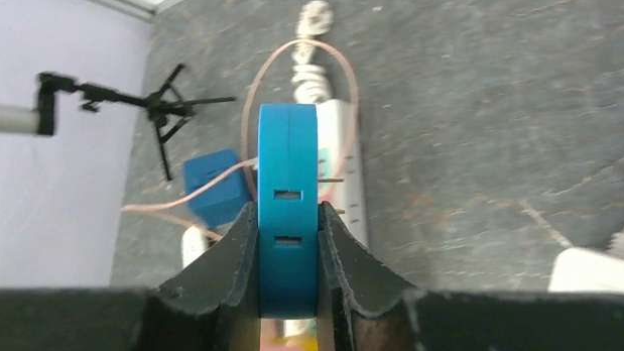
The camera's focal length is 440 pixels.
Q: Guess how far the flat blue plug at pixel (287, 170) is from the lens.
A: about 11.9 cm
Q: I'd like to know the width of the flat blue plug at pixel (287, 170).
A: about 1.6 cm
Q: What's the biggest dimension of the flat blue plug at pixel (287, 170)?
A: about 5.9 cm
